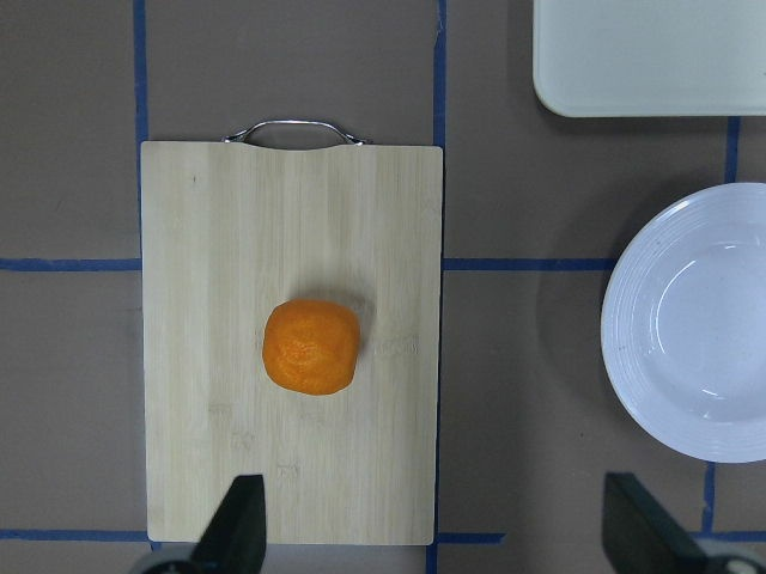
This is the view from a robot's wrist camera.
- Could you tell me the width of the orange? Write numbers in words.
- Seven centimetres.
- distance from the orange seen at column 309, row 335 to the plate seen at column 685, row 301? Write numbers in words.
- Thirty-one centimetres.
